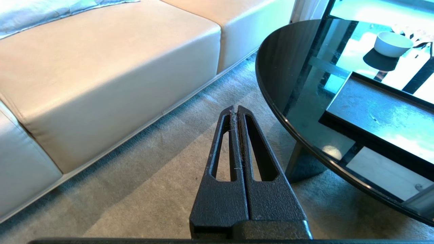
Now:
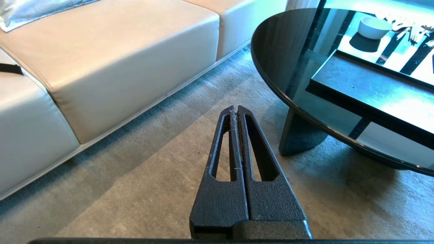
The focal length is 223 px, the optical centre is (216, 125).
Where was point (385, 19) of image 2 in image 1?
[403, 33]
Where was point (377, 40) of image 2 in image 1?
[395, 58]
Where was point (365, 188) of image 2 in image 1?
[380, 222]
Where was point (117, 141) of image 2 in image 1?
[107, 165]
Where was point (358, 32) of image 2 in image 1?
[374, 49]
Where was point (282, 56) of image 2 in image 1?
[292, 79]
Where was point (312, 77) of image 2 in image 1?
[327, 108]
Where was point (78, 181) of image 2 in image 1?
[62, 213]
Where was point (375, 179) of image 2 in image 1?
[391, 211]
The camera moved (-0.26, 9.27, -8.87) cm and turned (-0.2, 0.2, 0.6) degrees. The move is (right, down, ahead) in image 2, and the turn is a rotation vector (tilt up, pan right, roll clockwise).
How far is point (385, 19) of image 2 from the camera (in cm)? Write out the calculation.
Match in image 1: (403, 33)
Lens distortion: small
Without the rotation = (403, 33) rotated by (0.2, -0.2, -0.6) degrees = (401, 30)
Disparity in x = 401 - 385 = 16 px
Pixels from centre = 401 - 216 = 185 px
Depth = (focal length * move right - pixels from centre * move ahead) / disparity = (223 * (-0.26) - 185 * (-8.87)) / 16 = (-57.98 - (-1640.95)) / 16 = 1582.97 / 16 = 98.9 cm
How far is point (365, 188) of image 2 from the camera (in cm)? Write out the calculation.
Match in image 1: (380, 222)
Lens distortion: small
Without the rotation = (380, 222) rotated by (0.2, -0.2, -0.6) degrees = (380, 219)
Disparity in y = 219 - 188 = 31 px
Pixels from centre = 219 - 125 = 94 px
Depth = (focal length * move down - pixels from centre * move ahead) / disparity = (223 * 9.27 - 94 * (-8.87)) / 31 = (2067.21 - (-833.78)) / 31 = 2900.99 / 31 = 93.6 cm
